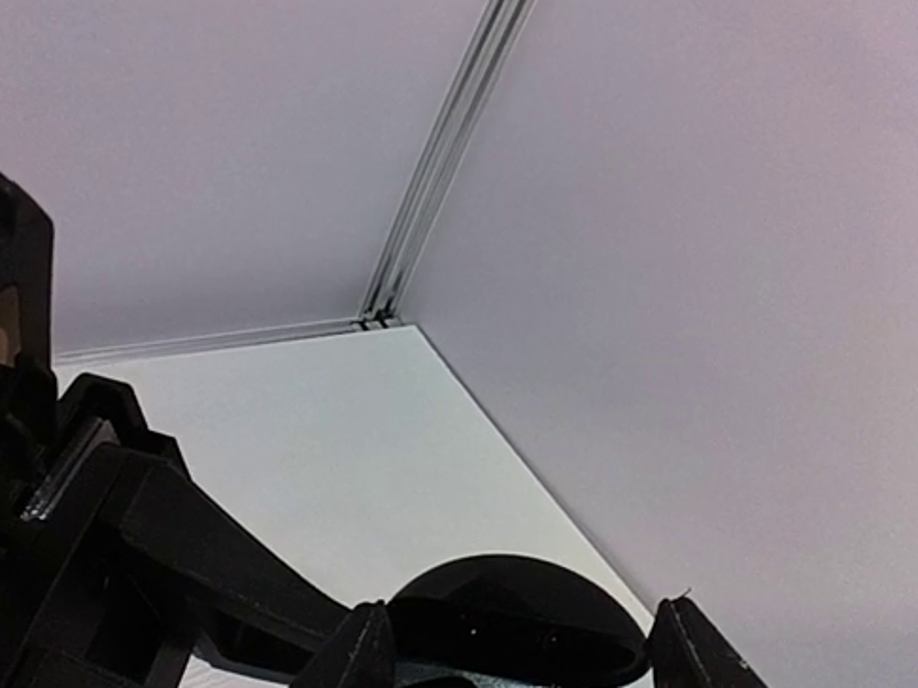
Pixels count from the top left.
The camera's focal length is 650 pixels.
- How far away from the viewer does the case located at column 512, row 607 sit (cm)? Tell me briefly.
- 9.6 cm from the camera.
